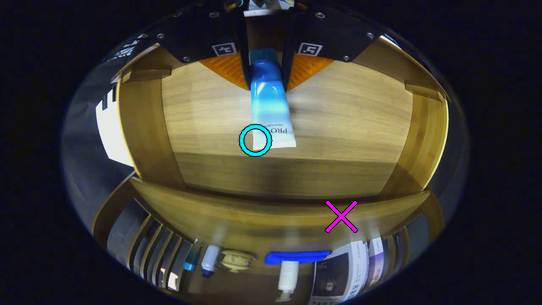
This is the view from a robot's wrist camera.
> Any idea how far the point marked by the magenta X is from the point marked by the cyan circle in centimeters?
Roughly 12.8 centimetres in a straight line.
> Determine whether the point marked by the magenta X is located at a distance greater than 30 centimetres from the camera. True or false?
false
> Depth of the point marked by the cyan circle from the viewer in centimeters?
Depth: 11.8 centimetres.
